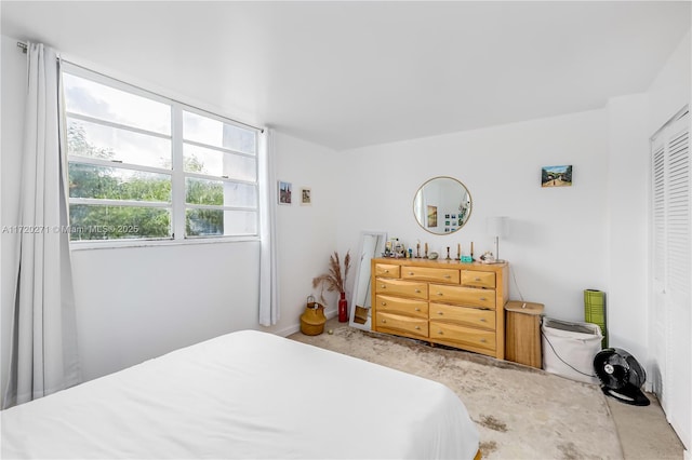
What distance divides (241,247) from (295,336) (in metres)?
1.36

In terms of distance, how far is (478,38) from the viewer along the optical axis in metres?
1.92

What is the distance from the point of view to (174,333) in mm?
2764

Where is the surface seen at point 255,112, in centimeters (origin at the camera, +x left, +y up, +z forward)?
(96, 125, 323)

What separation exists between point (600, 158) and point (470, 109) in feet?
4.61

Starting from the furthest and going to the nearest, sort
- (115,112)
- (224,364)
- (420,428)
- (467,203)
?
(467,203) > (115,112) > (224,364) > (420,428)

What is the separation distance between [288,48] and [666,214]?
3.00 meters

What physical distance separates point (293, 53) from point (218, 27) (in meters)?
0.49

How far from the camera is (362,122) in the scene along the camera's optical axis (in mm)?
3521

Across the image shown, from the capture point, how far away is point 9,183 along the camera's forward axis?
193 cm

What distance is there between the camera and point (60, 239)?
208 centimetres

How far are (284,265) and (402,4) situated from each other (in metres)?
3.05

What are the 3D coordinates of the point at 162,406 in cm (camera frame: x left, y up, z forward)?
(78, -75, 129)

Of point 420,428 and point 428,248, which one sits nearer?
point 420,428

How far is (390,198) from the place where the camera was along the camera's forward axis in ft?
14.5

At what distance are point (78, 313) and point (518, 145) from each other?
445 cm

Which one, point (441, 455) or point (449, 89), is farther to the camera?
point (449, 89)

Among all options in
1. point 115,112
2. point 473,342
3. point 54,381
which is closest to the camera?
point 54,381

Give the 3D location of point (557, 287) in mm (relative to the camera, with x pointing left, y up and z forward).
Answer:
(-2302, -630, 3295)

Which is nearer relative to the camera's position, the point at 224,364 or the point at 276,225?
the point at 224,364

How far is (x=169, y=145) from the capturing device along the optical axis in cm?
286

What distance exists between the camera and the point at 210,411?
49.6 inches

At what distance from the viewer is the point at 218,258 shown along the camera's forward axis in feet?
10.5
